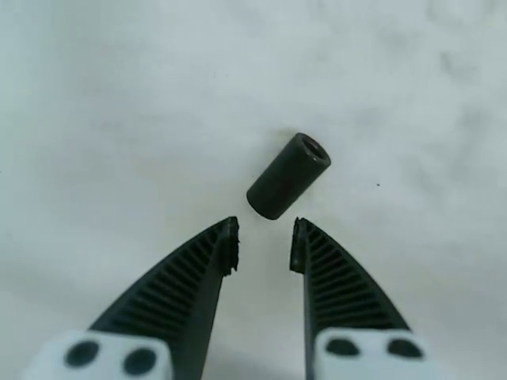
Q: For this image, determine the depth of the worktop at x=96, y=95. Report lengths in centimeters. Round it. Leave out the unit.
A: 17
Q: please estimate depth for the black sleeve at x=287, y=178
Report lengths in centimeters. Round it. Leave out the unit.
A: 15
Q: Is the black sleeve at x=287, y=178 more than 0.8 cm wide, edge to edge?
A: Yep
Q: Along whichever side is longest, how long is the black sleeve at x=287, y=178 in centimeters? Round it. Leave out the unit.
A: 4
